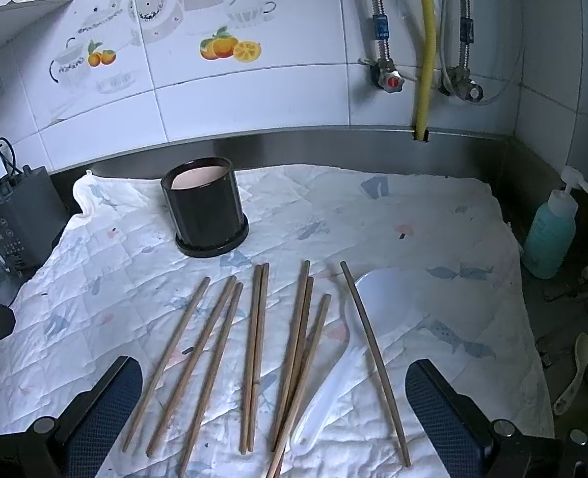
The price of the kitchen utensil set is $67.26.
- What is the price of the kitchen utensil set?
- The kitchen utensil set costs $67.26.
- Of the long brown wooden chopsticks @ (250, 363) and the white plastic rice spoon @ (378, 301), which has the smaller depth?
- The long brown wooden chopsticks, by the look of it.
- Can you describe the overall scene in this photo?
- A pale patterned cloth covers a surface, with several thin brown sticks and a white spoon-shaped utensil laid out on it and a black container behind them. The wall at the back has white tiles with pictures of cups and fruit, along with pipes and valves. A bottle of blue-green liquid with a pump top sits at the right.
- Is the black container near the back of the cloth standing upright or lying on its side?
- Standing upright
